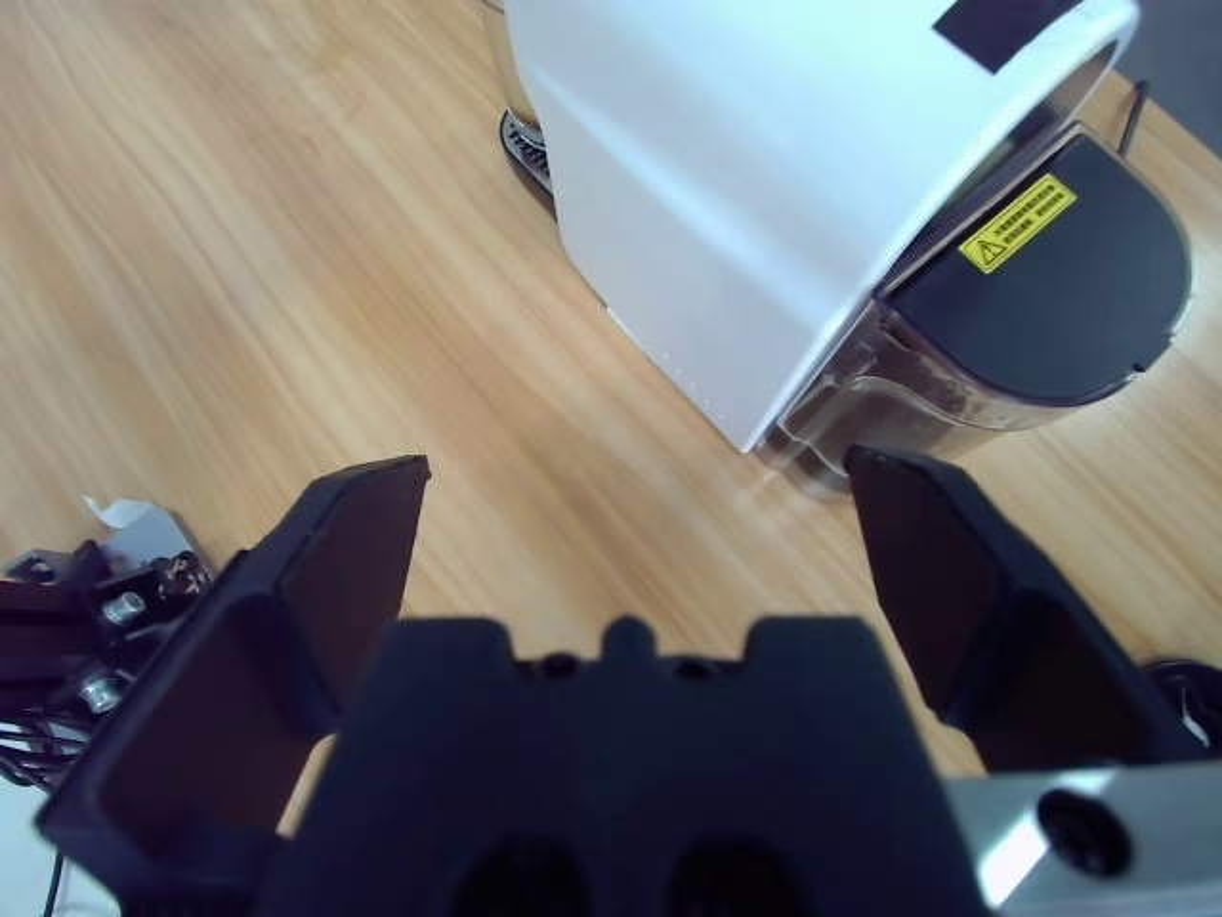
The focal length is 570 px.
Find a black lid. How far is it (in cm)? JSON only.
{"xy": [1051, 319], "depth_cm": 17.1}
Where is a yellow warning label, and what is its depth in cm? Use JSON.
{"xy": [1033, 211], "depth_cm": 18.0}
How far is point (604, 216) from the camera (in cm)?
27.6
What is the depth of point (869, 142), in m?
0.148
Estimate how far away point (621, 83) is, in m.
0.200
